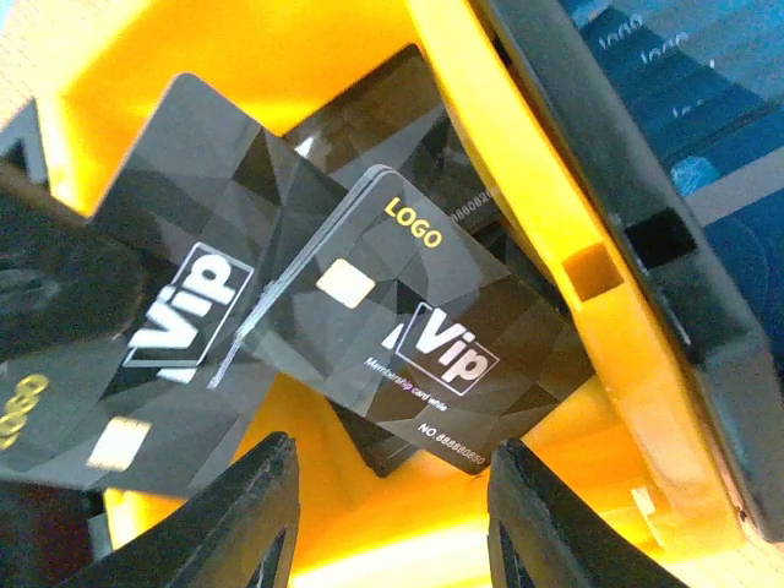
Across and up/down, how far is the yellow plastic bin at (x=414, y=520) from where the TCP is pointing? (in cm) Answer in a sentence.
Correction is 0.4 cm to the right and 3.7 cm down.
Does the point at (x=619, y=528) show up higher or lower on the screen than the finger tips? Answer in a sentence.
The point at (x=619, y=528) is lower in the photo.
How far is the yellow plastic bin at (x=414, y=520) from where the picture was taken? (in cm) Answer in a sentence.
The depth is 12.4 cm.
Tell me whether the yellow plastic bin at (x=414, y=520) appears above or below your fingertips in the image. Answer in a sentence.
In the image, the yellow plastic bin at (x=414, y=520) is below the fingertips.
